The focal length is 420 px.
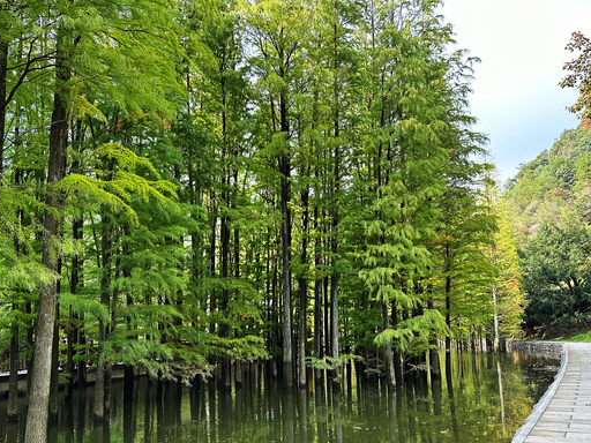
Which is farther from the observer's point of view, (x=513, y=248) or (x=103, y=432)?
(x=513, y=248)

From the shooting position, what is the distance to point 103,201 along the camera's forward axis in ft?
22.3

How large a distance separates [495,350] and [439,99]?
108 ft

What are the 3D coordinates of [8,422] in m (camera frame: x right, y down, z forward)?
(-8.38, 5.88, 12.44)

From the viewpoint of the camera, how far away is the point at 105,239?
12.7 metres

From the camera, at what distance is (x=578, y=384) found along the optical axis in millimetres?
12086

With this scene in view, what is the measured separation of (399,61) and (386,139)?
10.5ft

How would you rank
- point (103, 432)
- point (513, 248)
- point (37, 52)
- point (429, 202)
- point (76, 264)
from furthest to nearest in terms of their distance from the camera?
point (513, 248), point (429, 202), point (76, 264), point (103, 432), point (37, 52)

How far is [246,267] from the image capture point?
23665 mm

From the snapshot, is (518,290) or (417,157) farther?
(518,290)

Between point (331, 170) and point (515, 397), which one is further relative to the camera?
point (331, 170)

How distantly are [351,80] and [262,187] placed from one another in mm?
5703

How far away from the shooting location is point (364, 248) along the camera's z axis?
1891 cm

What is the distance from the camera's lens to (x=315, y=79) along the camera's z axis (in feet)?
54.8

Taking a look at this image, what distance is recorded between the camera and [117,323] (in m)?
13.7

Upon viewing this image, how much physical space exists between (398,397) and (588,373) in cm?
659

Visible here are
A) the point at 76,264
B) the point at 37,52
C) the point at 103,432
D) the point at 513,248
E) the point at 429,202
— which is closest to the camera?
the point at 37,52

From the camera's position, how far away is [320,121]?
53.8ft

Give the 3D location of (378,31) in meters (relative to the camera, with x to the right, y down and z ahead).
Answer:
(3.47, -7.97, 17.82)

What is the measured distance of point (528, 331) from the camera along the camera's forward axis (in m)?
47.6

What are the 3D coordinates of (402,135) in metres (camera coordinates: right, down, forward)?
(4.24, -3.42, 16.86)

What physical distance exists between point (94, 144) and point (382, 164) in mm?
10183

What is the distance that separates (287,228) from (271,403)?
6786 mm
